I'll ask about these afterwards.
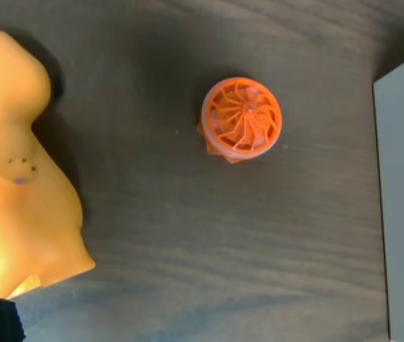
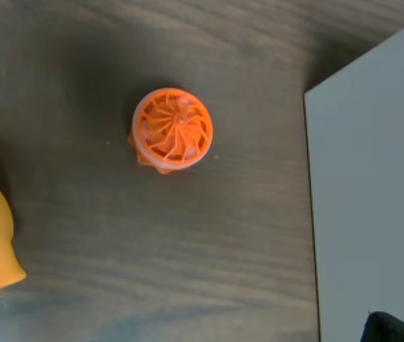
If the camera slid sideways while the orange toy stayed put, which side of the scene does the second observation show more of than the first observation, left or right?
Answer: right
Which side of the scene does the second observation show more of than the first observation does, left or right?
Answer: right
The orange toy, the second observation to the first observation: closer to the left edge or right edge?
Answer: right edge
